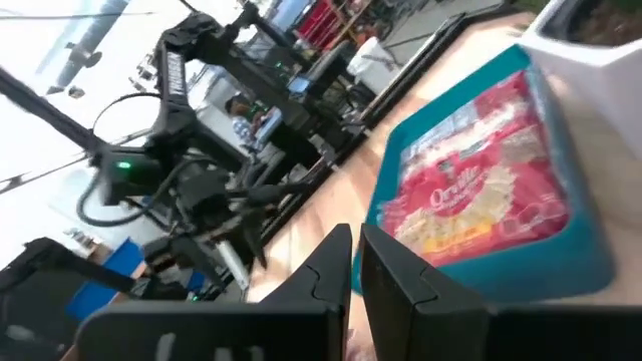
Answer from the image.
For the TCP to reach the basket at <593, 251>, what translation is needed in the TCP frame (inches)?
right 5.7, down 1.9, forward 2.6
